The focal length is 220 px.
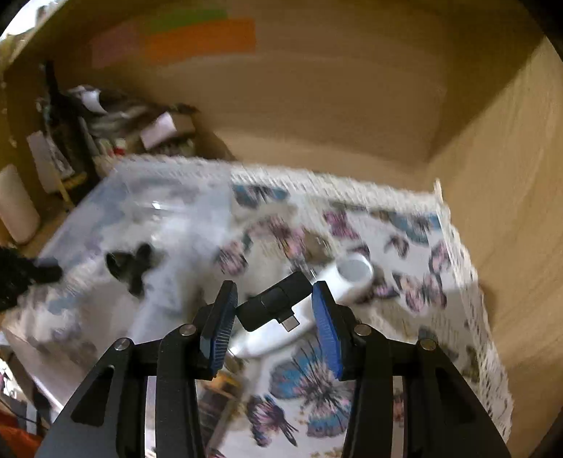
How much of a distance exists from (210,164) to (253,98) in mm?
133

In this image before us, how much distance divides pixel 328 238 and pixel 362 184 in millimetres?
113

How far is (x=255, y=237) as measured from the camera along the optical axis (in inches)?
10.08

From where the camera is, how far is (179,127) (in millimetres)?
311

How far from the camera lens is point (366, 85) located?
0.275m

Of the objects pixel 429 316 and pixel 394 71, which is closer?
pixel 429 316

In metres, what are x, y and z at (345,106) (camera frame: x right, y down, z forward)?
(0.103, -0.194, 0.307)

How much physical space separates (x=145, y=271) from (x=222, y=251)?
8.6 cm

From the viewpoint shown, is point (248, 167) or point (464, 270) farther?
point (248, 167)

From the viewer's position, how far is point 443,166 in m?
0.273

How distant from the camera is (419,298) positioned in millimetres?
203

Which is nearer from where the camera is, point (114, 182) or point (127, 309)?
point (127, 309)

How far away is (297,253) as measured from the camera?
9.61 inches

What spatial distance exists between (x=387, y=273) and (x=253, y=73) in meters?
0.341

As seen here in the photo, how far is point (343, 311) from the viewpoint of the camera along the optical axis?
0.094 meters

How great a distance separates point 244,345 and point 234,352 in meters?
0.010

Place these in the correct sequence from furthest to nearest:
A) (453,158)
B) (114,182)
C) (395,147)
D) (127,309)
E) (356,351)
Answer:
(395,147) → (453,158) → (114,182) → (127,309) → (356,351)

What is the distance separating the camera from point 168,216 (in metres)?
0.271

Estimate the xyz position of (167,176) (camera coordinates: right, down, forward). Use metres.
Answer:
(-0.176, -0.083, 0.311)

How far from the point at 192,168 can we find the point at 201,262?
0.162 meters

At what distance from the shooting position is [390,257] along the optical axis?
0.800 ft

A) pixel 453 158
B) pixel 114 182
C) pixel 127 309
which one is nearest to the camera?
pixel 127 309

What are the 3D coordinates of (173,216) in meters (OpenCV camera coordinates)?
(-0.141, -0.017, 0.272)
